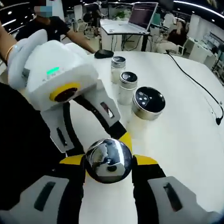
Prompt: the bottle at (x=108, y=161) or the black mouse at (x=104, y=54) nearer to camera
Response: the bottle

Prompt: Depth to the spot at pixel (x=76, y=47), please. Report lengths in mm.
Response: 72 mm

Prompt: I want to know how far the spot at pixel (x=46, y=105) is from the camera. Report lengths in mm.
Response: 74 mm

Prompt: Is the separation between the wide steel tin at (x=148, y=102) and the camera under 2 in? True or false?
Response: false

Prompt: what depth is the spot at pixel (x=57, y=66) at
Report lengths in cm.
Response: 5.4 cm

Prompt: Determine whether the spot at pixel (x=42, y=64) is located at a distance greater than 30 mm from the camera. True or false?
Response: true

